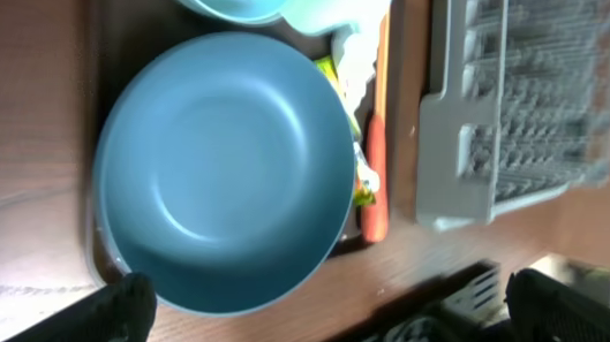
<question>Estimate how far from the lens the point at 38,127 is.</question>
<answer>23.9 cm</answer>
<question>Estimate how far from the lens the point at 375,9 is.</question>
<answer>29.9 cm</answer>
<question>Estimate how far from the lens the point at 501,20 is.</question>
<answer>38.7 cm</answer>
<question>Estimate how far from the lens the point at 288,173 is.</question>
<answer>35.2 cm</answer>
